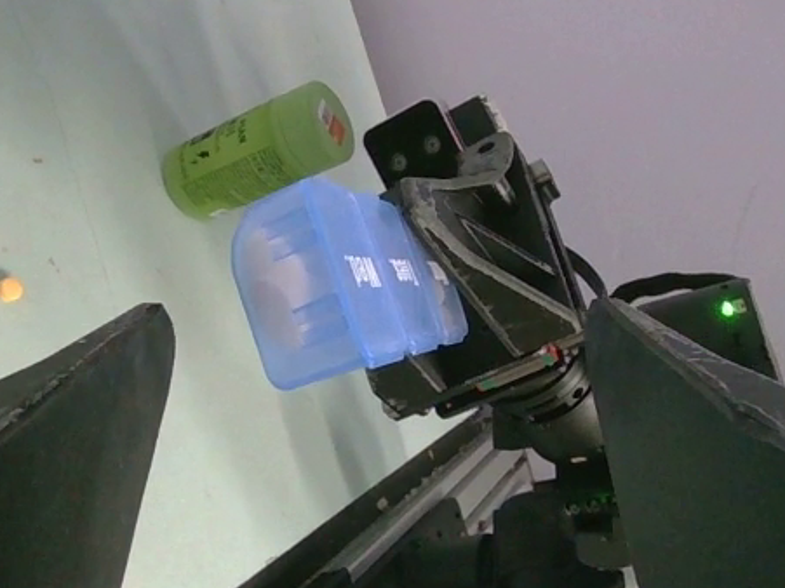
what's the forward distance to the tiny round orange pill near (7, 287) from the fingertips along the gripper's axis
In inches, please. It's 4.3 in.
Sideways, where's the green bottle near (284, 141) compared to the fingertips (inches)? Roughly 2.1 in left for the green bottle near (284, 141).
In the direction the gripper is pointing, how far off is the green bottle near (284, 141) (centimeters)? I'd say 21.8 cm.
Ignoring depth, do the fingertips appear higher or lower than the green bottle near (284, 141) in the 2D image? In the 2D image, the fingertips appear lower than the green bottle near (284, 141).
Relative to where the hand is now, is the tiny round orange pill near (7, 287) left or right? Left, that's it.
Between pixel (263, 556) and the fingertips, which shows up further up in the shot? In the shot, the fingertips appear further up.
